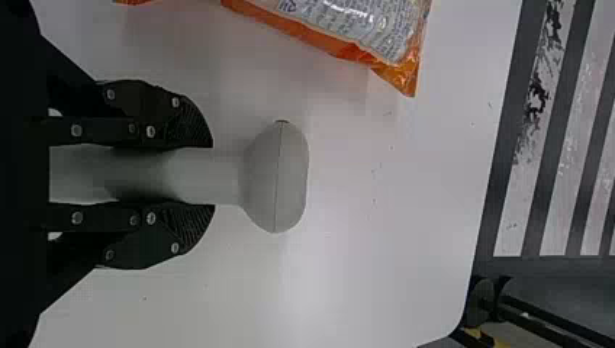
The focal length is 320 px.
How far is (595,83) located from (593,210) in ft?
4.139

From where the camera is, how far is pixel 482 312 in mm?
1972

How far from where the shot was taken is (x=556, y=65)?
2191mm

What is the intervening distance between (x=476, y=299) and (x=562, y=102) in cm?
160.6

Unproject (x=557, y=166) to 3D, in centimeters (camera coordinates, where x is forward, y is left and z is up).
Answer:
(243.3, -191.1, 5.2)

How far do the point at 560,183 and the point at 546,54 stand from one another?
1.069 m

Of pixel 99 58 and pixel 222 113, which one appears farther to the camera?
pixel 222 113

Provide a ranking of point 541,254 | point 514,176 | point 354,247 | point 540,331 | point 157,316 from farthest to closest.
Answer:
point 541,254 > point 514,176 > point 540,331 > point 354,247 > point 157,316

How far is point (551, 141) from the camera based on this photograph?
91.17 inches

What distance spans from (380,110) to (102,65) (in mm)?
229

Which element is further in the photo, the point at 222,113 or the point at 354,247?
the point at 354,247

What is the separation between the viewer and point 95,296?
0.651 ft

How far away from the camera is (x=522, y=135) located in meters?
2.060

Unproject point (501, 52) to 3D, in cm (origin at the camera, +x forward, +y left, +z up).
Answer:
(41.4, -25.0, 15.9)

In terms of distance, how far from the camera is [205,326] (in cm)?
24.0

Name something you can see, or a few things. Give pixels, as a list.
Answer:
- scanner (276,177)

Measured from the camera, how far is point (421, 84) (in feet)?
1.111

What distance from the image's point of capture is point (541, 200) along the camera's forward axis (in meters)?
2.360
